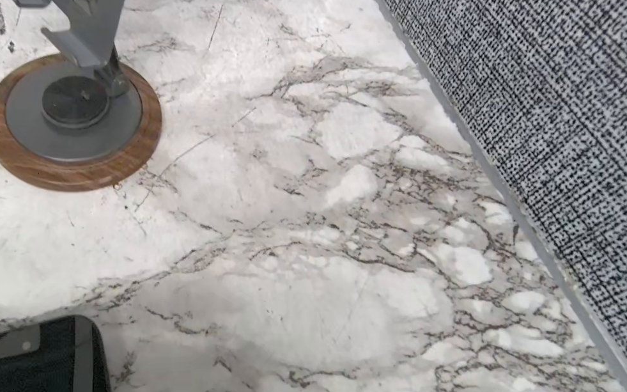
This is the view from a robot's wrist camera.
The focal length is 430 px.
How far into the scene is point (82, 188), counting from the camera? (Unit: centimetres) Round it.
19
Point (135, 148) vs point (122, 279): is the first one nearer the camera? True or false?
false
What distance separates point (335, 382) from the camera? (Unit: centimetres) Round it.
19
